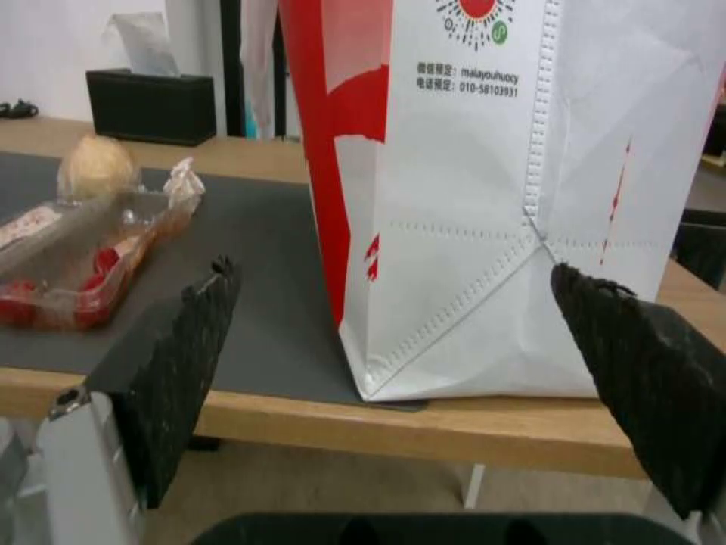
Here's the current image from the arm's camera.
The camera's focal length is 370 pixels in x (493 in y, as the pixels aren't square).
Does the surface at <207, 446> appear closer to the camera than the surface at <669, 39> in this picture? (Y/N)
N

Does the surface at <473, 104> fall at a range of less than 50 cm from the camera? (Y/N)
Y

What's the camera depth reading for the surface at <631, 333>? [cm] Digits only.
9

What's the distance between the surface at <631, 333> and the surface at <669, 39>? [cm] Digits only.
19

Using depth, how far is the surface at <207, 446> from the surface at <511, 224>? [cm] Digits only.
124

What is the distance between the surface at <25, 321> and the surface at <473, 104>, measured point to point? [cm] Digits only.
35

